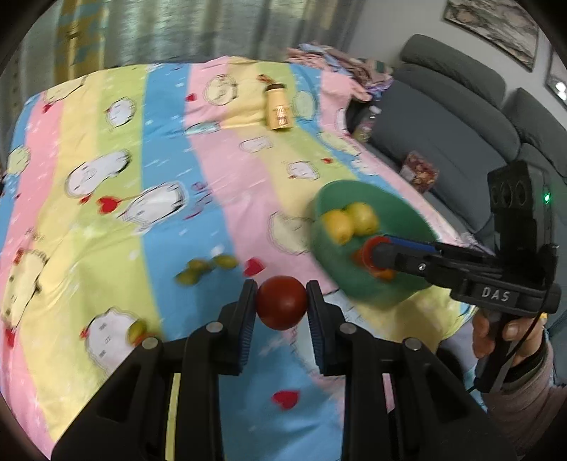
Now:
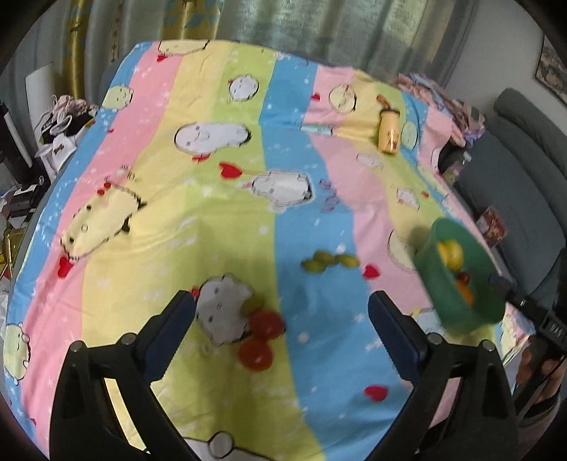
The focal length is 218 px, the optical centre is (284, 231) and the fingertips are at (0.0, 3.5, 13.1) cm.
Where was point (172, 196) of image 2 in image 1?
[63, 247]
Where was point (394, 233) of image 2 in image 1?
[278, 216]
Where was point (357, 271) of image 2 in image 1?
[237, 270]
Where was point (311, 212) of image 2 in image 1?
[176, 223]
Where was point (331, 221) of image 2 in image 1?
[199, 225]
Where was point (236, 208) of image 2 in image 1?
[109, 241]
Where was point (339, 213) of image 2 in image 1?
[207, 213]
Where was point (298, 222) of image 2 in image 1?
[164, 237]
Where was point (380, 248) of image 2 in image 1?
[260, 237]
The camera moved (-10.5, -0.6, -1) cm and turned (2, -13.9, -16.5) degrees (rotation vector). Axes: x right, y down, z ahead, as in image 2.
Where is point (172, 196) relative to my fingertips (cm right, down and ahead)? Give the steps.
Match in image 1: (63, 247)
Lens distortion: too large to triangulate
Estimated depth ≈ 27.2 cm
Right of the camera ≈ -15.6 cm
Down from the camera ≈ -4.9 cm
Offset = (right, down, depth) - fingertips = (-15.6, -4.9, 27.2) - (0.0, 3.5, 13.1) = (-15.6, -8.4, 14.1) cm
Between the fingers? no
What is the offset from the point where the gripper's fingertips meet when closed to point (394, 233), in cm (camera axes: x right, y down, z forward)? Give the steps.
Match in image 1: (278, 216)
Lens distortion: too large to triangulate
Estimated depth ≈ 31.1 cm
Right of the camera ≈ 17.3 cm
Down from the camera ≈ 0.2 cm
Offset = (right, down, depth) - fingertips = (17.3, 0.2, 31.1) - (0.0, 3.5, 13.1) = (17.3, -3.3, 18.0) cm
Between the fingers? no
